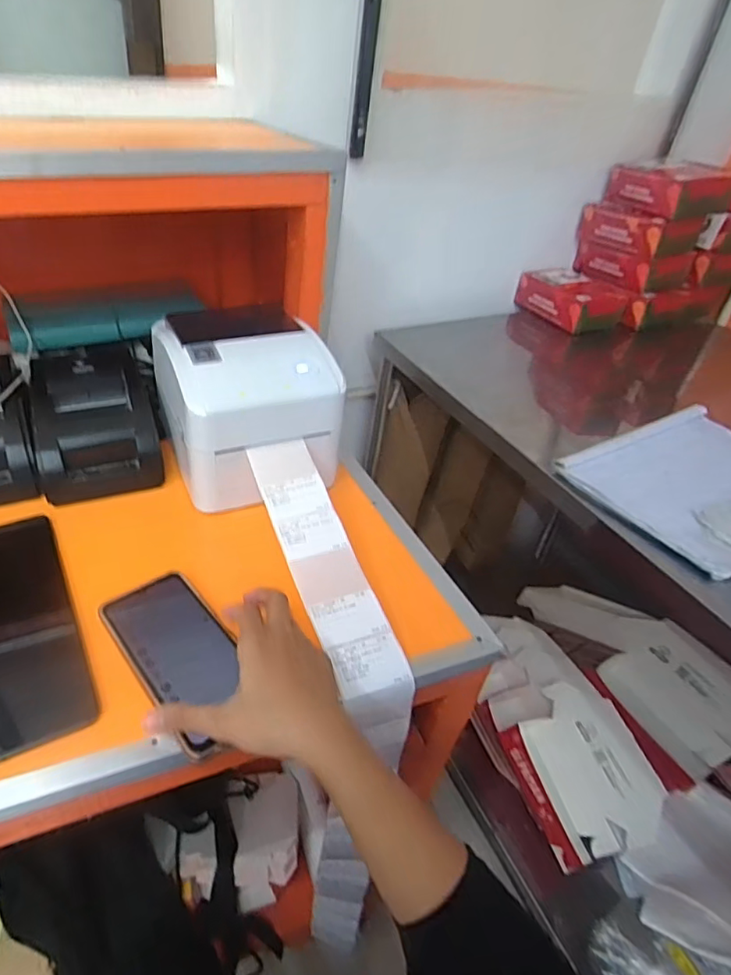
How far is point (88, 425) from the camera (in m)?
0.576
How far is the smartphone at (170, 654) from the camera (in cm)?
44.6
